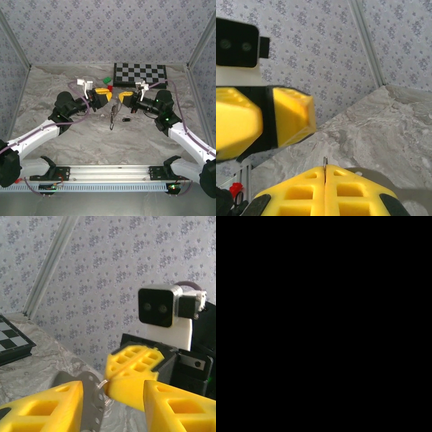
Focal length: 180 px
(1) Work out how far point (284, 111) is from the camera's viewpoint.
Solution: 15.1 centimetres
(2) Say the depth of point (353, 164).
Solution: 50.4 centimetres
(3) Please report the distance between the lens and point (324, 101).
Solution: 82.3 centimetres
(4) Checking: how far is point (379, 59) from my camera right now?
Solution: 83.6 centimetres
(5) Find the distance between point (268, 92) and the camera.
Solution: 17.9 centimetres
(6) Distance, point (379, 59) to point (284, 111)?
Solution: 78.2 centimetres
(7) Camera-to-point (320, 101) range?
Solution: 81.4 centimetres
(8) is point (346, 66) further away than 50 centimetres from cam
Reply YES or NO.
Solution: YES
